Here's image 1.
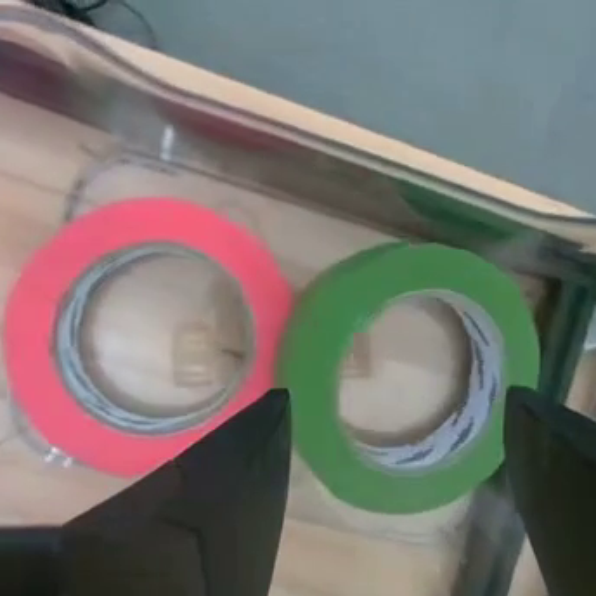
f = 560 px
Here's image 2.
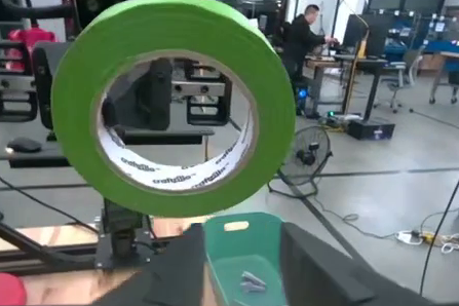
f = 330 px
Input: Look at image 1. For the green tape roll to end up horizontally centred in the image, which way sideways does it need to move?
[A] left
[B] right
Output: [A] left
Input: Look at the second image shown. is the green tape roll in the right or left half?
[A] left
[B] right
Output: [A] left
